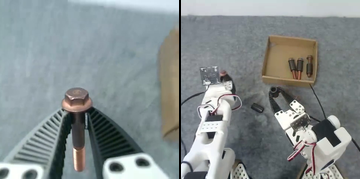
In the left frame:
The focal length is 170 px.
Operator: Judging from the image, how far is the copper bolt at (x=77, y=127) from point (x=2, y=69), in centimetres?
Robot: 18.9 centimetres
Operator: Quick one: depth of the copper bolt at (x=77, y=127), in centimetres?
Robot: 12.5 centimetres
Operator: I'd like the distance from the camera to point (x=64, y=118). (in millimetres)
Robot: 112 millimetres
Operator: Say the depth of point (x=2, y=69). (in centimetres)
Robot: 25.6 centimetres
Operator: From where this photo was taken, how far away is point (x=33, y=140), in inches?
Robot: 3.6 inches
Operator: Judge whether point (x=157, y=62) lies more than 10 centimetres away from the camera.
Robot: yes
